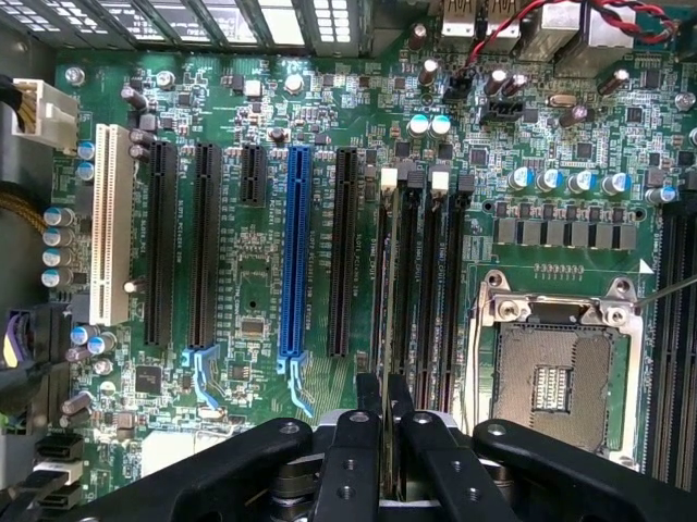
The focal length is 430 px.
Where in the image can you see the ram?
(384, 348)

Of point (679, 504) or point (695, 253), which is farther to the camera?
point (695, 253)

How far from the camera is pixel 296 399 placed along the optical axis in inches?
7.00

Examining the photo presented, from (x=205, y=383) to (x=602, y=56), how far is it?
215mm

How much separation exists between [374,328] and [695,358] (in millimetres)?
139

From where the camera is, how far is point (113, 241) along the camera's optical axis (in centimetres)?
18.1

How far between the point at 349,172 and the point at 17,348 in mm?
146

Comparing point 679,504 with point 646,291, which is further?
point 646,291

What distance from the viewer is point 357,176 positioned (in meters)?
0.19

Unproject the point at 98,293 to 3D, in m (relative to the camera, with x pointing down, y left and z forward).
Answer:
(0.012, 0.106, 0.181)

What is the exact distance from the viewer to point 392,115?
7.46 inches

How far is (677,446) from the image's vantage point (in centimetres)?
18.7

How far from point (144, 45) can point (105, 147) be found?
0.05 meters

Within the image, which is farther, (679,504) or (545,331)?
(545,331)

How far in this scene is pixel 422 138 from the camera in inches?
7.45

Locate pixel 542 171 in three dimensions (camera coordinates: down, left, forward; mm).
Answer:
(-42, -86, 188)

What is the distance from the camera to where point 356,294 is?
192mm

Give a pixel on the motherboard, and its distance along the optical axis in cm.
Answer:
(251, 305), 19.4 cm

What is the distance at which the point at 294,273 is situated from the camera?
0.607ft
